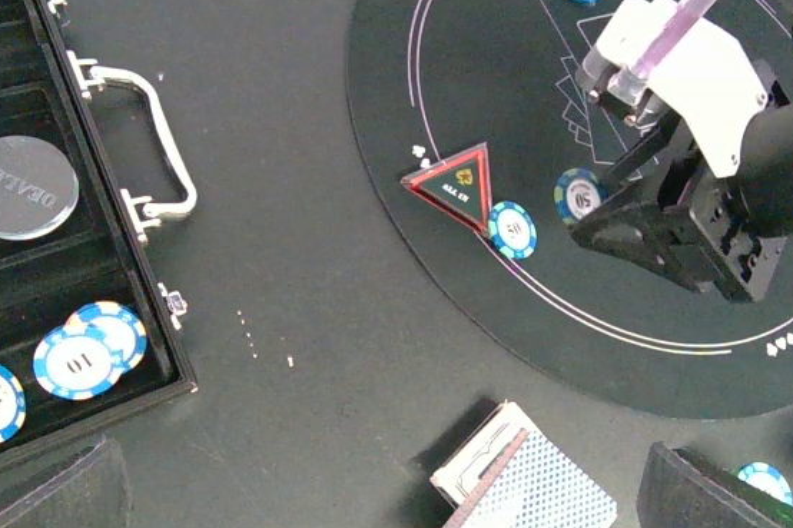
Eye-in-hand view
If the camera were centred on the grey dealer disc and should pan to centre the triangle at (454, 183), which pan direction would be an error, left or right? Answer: left
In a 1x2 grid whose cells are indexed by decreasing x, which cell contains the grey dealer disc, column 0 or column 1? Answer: column 1
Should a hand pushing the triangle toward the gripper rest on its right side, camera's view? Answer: yes
